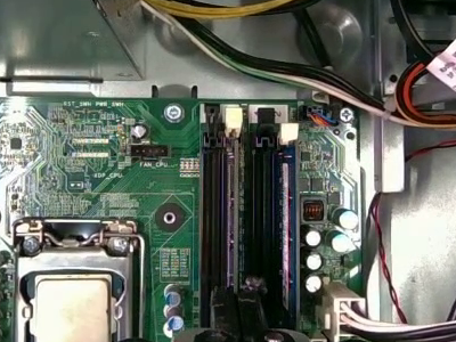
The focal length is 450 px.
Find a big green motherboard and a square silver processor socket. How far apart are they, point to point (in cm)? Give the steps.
Big green motherboard: pixel (27, 234), depth ≈ 18.2 cm
Square silver processor socket: pixel (70, 326), depth ≈ 17.8 cm
Difference in the image plane ≈ 4.0 cm
Depth difference = 18.2 - 17.8 = 0.4 cm
Straight-line distance = sqrt(difference in the image plane^2 + depth difference^2) = sqrt(4.0^2 + 0.4^2) = 4.0 cm
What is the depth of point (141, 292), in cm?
18.1
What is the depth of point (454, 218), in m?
0.21
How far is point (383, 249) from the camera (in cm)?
19.1
